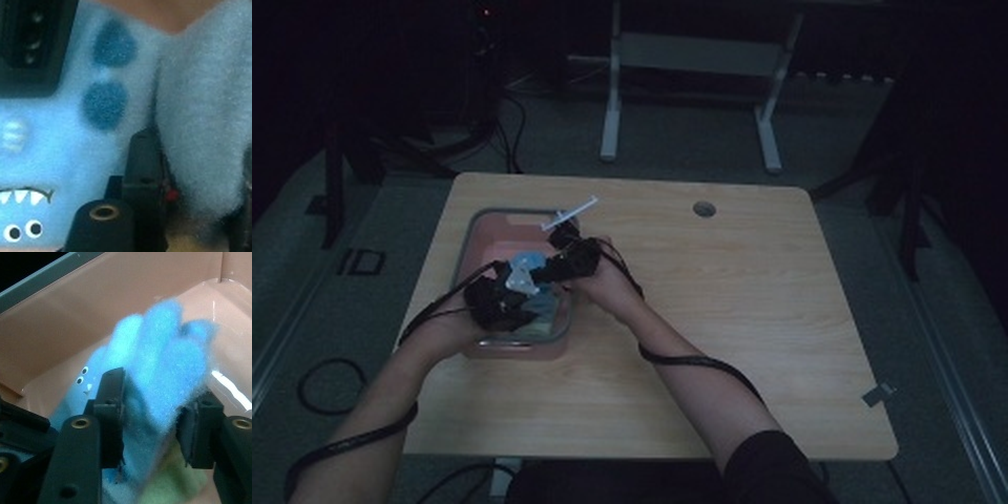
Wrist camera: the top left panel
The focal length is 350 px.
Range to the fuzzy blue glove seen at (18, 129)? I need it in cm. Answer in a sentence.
The fuzzy blue glove seen at (18, 129) lies at roughly 9.3 cm from the camera.
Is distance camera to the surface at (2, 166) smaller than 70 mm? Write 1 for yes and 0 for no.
0
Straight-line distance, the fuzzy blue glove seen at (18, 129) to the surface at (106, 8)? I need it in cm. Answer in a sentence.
The real-world distance between the fuzzy blue glove seen at (18, 129) and the surface at (106, 8) is approximately 3.9 cm.
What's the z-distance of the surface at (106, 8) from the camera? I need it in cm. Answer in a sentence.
From the viewpoint of this photo, the surface at (106, 8) is 9.7 cm away.
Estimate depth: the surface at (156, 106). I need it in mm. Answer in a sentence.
The surface at (156, 106) is at a depth of 96 mm.
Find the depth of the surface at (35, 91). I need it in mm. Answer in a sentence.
The surface at (35, 91) is at a depth of 87 mm.
